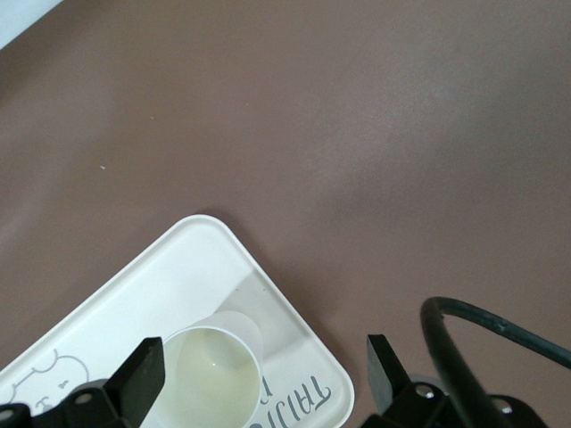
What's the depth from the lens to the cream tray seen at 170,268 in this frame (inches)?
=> Its depth is about 12 inches.
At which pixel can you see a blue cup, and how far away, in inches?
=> I can't answer that: there isn't a blue cup in the photo.
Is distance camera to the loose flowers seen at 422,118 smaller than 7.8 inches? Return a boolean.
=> No loose flowers in view, so I can't say.
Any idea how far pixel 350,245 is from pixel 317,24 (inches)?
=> It comes to 8 inches.
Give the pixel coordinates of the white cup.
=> 215,369
